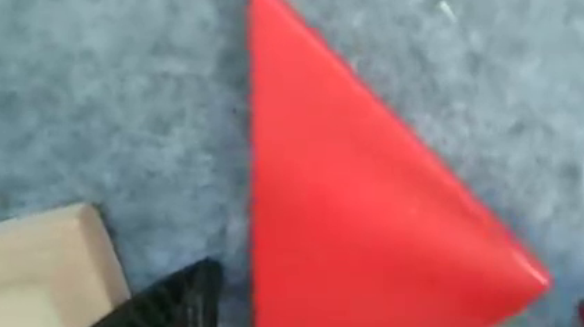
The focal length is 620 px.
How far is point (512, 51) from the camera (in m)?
0.100
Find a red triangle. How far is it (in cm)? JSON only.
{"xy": [384, 268], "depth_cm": 10.8}
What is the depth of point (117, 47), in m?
0.106
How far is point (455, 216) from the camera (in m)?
0.104
